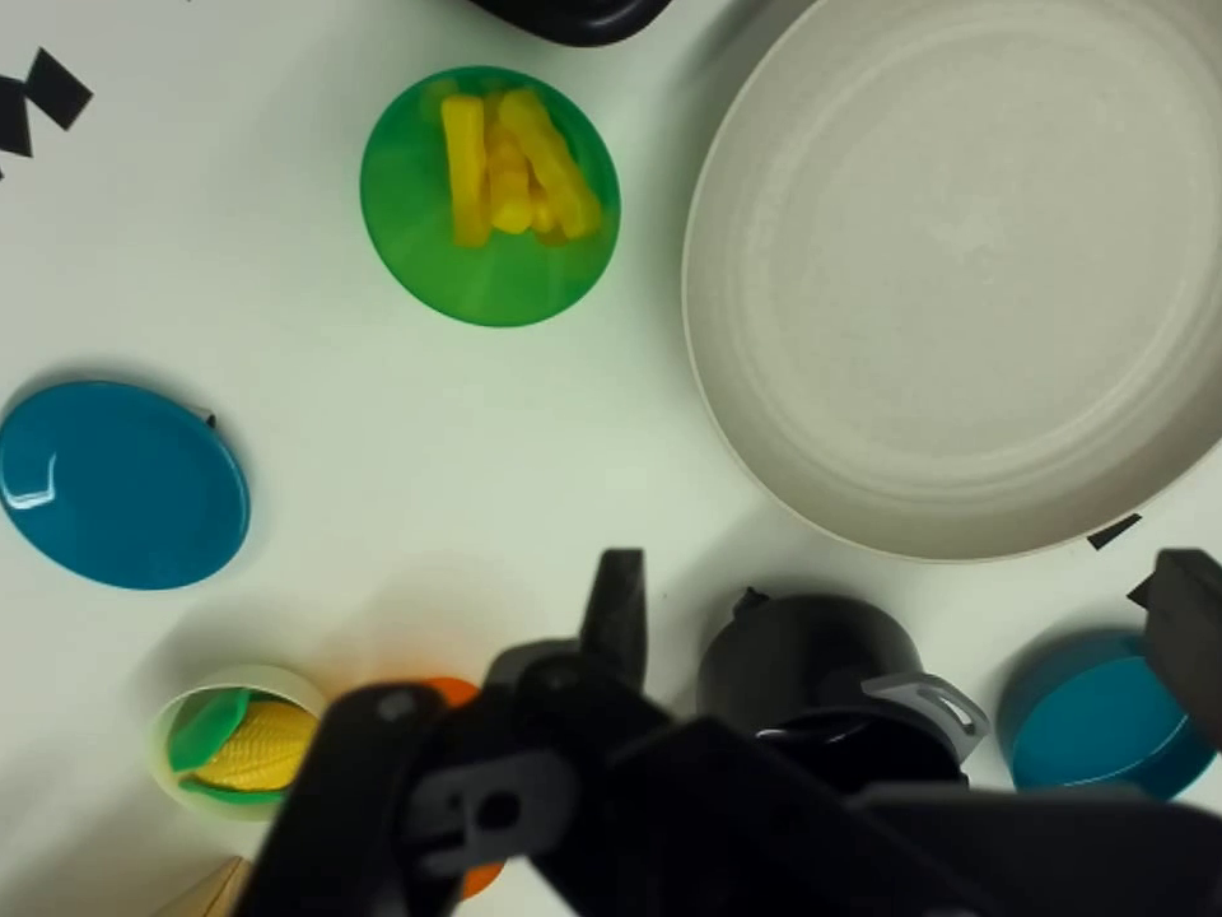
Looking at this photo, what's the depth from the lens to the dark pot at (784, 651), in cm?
approximately 39.3 cm
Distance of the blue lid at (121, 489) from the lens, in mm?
approximately 392 mm
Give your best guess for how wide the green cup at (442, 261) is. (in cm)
approximately 8.0 cm
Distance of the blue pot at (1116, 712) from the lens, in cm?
approximately 47.2 cm
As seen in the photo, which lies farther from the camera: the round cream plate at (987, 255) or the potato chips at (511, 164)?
the round cream plate
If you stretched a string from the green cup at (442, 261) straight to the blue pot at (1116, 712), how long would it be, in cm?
approximately 38.8 cm
